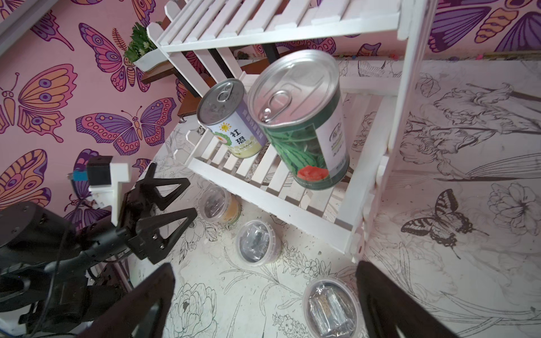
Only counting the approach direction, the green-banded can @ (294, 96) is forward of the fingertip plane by 9.4 centimetres.
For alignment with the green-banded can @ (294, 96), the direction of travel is right.
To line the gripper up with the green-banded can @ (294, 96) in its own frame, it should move 2.1 centimetres right and 6.7 centimetres up.
